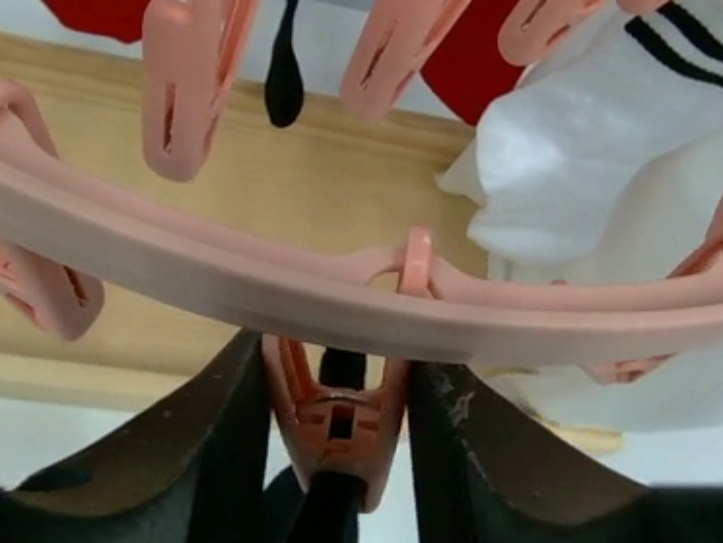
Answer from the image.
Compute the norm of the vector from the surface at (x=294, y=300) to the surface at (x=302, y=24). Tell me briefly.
It comes to 588 millimetres.

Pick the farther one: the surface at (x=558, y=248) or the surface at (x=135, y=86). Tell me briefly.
That would be the surface at (x=135, y=86).

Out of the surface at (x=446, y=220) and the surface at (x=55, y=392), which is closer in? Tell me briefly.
The surface at (x=55, y=392).

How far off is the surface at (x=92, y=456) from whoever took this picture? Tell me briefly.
I'd say 84 millimetres.

